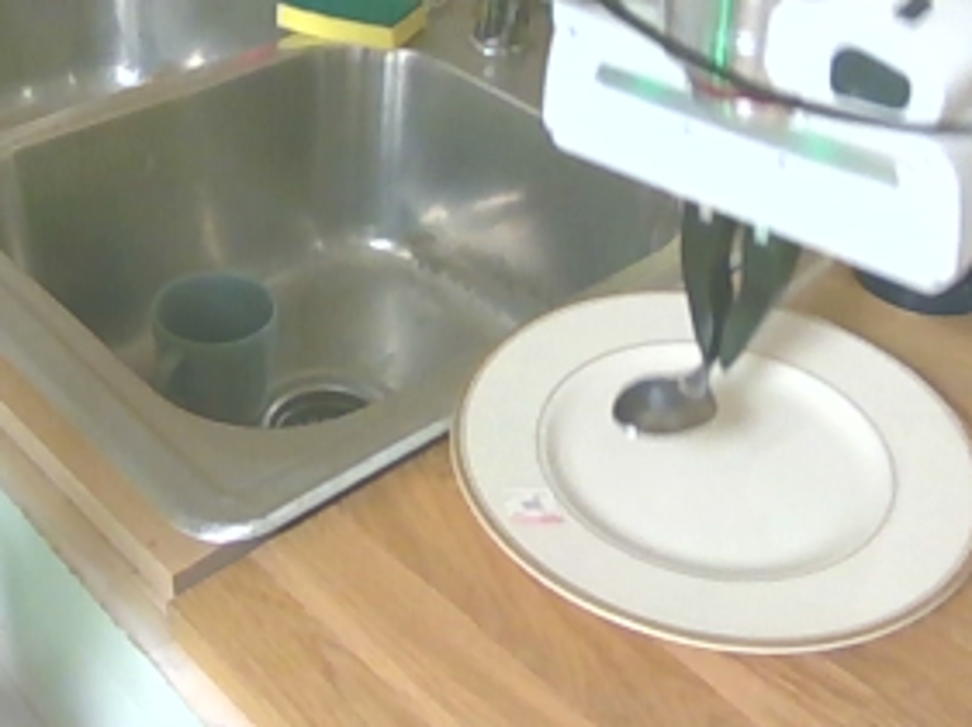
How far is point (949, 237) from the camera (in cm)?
51.2
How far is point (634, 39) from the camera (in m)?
0.572
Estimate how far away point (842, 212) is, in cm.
54.3
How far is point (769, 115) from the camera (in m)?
0.536
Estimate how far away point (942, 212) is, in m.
0.506
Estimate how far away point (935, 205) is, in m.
0.506
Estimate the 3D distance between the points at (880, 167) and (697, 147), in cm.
8.1
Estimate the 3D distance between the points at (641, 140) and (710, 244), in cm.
5.7
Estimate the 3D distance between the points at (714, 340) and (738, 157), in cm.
10.8
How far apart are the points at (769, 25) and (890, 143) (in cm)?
6.2
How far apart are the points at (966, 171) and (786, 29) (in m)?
0.086
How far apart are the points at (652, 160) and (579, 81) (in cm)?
4.8
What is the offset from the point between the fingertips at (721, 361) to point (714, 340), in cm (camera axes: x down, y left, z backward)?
-1.0, 0.8, 2.0
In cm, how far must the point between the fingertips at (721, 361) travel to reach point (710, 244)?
7.6
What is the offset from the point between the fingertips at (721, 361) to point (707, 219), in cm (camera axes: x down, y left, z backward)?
-6.5, 2.0, 5.6
